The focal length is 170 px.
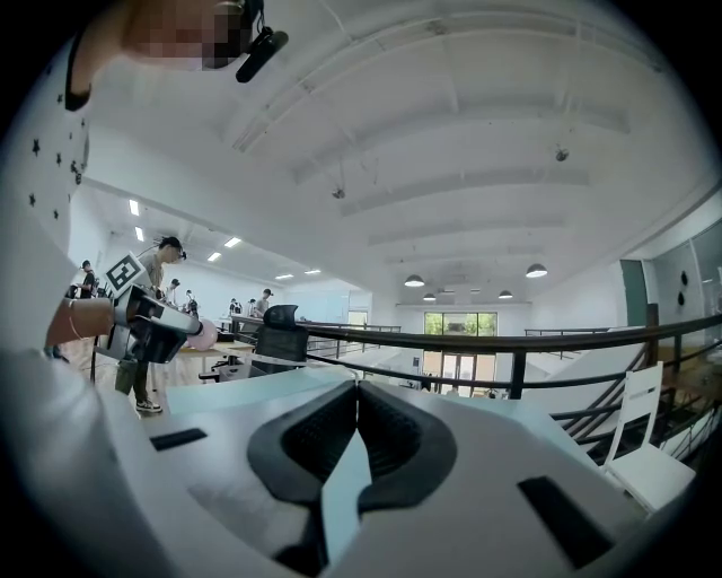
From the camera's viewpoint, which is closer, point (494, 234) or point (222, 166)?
point (222, 166)

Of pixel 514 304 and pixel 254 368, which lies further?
pixel 514 304

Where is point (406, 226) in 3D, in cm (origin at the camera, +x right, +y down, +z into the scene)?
(121.8, -184.4, 430.0)

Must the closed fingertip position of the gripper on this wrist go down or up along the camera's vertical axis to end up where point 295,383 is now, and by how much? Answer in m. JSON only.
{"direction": "down", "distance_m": 0.365}

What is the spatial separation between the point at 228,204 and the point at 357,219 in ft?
9.566

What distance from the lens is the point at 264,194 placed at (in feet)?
7.677

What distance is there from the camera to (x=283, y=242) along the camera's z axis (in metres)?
2.855

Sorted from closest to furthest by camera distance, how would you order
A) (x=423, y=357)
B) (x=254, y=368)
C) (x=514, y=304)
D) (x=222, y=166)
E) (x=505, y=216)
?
(x=254, y=368) → (x=222, y=166) → (x=505, y=216) → (x=514, y=304) → (x=423, y=357)

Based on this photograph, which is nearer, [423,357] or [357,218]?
[357,218]

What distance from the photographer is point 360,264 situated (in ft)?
16.511

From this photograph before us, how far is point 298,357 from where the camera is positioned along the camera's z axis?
1.008m

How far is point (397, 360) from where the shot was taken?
275.09 inches

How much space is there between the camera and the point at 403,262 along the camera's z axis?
5.539 metres

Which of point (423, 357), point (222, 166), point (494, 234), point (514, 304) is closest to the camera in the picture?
point (222, 166)

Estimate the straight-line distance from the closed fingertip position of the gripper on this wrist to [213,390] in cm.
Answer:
73.7

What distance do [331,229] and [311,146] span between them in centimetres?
192.4

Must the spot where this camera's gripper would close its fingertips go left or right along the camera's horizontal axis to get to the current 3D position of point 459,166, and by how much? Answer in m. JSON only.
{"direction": "right", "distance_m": 1.730}

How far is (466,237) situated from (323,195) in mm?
3808

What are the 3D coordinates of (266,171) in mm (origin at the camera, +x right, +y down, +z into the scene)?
(-1552, -2046, 2234)

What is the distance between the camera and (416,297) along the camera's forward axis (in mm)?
6523

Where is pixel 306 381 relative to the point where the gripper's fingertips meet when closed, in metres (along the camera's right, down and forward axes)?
(-0.263, 0.370, 0.663)

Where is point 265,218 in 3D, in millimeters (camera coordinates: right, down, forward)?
(-1573, -1267, 2462)

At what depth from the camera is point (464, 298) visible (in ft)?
18.803

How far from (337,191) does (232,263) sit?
4.668 metres

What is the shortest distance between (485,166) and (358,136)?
2.235 m

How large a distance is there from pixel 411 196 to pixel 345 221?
5.883 feet

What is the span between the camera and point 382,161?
2.446 meters
